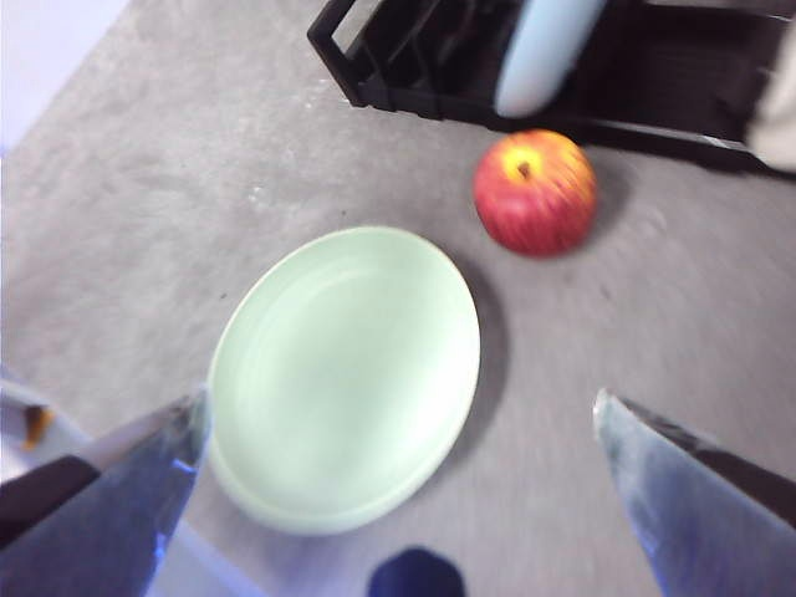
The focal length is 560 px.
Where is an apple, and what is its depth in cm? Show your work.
Pixel: (535, 189)
Edges: (534, 129), (534, 256)
Apparent size = 256 - 129 = 127 px
True size ≈ 7.5 cm
Depth = focal length × true size / apparent size = 560 × 7.5 / 127 = 33.1 cm
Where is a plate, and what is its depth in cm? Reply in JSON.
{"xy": [346, 374], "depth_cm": 38.6}
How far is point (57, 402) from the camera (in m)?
0.486
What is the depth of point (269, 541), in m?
0.357
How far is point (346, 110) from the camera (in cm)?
50.6
